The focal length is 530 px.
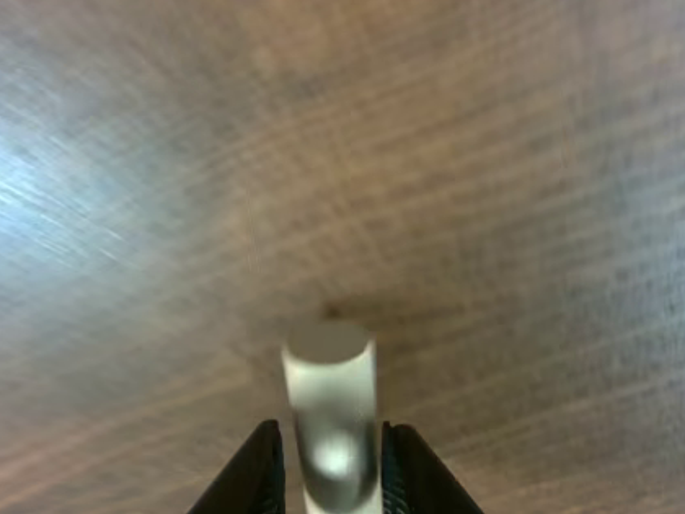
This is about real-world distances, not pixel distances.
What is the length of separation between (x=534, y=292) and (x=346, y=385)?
0.125 ft

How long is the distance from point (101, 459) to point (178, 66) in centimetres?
8.6

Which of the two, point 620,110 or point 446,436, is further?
point 446,436

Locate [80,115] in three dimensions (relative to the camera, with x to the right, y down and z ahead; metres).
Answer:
(-0.044, -0.024, 0.089)

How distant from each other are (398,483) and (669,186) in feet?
0.214

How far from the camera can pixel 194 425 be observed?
11.2 cm

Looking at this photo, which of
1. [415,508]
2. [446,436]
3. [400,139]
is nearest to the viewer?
[415,508]

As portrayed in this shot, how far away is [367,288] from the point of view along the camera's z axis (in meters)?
0.097

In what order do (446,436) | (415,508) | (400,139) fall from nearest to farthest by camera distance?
(415,508) → (400,139) → (446,436)

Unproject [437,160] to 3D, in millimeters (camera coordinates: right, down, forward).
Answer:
(16, -16, 88)

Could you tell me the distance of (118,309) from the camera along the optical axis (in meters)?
0.102

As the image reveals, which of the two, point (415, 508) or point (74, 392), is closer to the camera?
point (415, 508)

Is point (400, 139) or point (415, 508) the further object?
point (400, 139)

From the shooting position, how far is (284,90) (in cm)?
8.5

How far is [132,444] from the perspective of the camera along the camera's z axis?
11.5cm

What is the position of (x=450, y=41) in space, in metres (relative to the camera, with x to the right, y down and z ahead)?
(0.017, -0.033, 0.081)

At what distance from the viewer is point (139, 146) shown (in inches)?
3.55

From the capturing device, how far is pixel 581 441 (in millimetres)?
108

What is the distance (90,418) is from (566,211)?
104 millimetres

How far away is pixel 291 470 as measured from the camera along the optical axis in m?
0.115

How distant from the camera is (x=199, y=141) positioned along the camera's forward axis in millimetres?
89

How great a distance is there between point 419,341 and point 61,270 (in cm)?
6.9

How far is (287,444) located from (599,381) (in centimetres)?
6.4
